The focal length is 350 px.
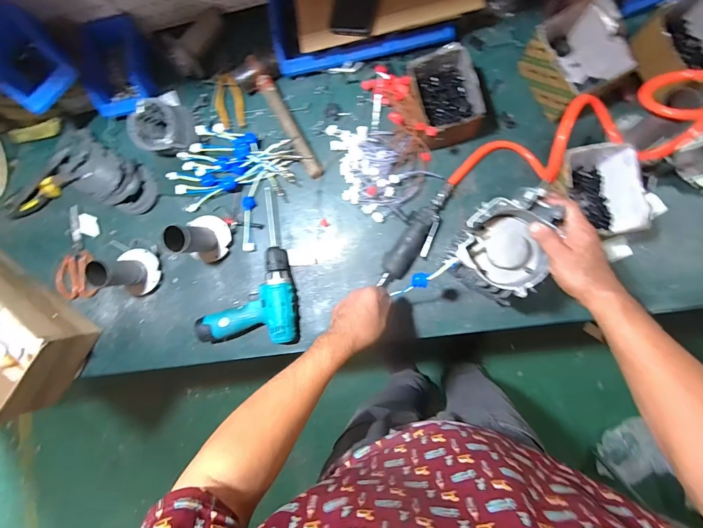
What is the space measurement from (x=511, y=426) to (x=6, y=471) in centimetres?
205.6

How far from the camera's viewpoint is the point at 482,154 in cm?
67.3

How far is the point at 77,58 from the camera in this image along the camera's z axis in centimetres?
76.2

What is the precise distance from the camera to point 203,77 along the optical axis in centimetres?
77.7

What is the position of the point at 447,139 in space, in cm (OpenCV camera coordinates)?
(17.4, -22.6, 64.3)

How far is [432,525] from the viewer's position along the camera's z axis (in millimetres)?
246

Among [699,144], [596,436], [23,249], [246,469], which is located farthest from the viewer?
[596,436]

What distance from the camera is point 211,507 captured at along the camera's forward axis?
0.288 metres

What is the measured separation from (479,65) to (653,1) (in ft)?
0.960

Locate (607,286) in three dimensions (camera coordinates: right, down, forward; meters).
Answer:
(0.296, 0.026, 0.410)

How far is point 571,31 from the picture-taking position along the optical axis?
648 millimetres

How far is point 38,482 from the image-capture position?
4.947 ft

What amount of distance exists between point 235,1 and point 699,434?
0.996 m

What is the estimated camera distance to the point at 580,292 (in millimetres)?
431

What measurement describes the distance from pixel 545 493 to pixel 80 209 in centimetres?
98.1

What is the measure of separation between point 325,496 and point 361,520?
2.20 inches

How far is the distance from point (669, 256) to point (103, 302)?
111.9 cm

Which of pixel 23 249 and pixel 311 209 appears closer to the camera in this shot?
pixel 311 209

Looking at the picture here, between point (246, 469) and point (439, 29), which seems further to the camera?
point (439, 29)

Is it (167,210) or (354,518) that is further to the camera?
(167,210)

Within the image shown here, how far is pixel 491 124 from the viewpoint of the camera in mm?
683

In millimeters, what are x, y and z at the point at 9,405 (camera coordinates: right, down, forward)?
(-610, 253, 633)

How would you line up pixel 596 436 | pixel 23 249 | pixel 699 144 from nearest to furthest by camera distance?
pixel 699 144
pixel 23 249
pixel 596 436
